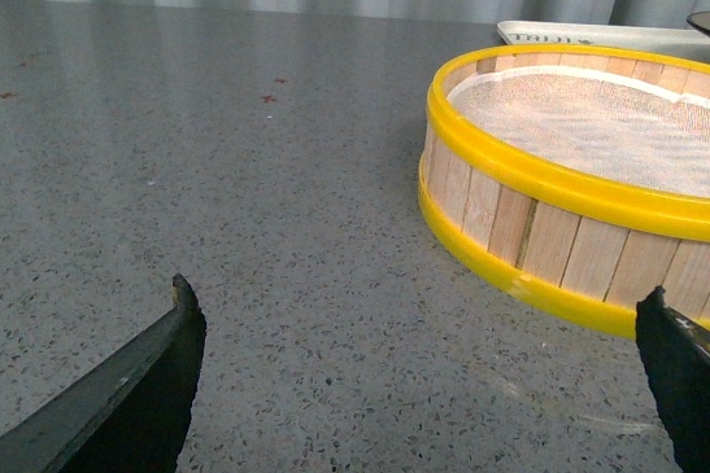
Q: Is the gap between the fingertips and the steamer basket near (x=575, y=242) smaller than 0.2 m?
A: yes
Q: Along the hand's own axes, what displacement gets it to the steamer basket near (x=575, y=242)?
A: right 0.073 m, then down 0.045 m, then forward 0.094 m
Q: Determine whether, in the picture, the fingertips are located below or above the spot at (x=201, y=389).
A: above
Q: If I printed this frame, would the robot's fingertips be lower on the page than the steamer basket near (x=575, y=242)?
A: yes
